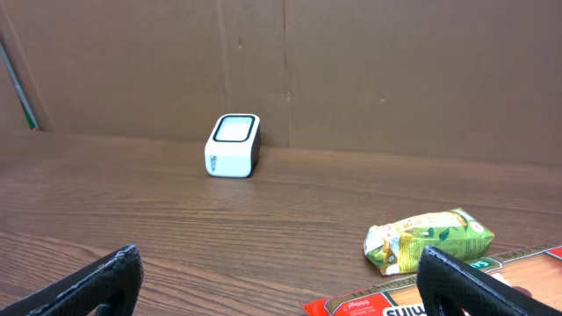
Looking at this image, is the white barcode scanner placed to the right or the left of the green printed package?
Left
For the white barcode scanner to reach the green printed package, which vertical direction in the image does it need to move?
Down
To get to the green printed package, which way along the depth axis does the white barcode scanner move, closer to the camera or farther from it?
Closer
